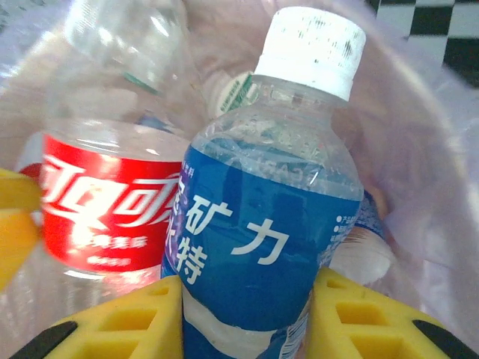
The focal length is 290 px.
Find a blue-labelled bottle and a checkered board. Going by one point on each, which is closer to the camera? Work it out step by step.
Blue-labelled bottle: at (268, 198), depth ≈ 7.1 cm
Checkered board: at (441, 26), depth ≈ 33.7 cm
Depths: 7.1 < 33.7
Closer to the camera: blue-labelled bottle
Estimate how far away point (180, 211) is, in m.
0.08
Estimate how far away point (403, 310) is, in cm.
6.7
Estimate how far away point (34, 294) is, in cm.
18.5
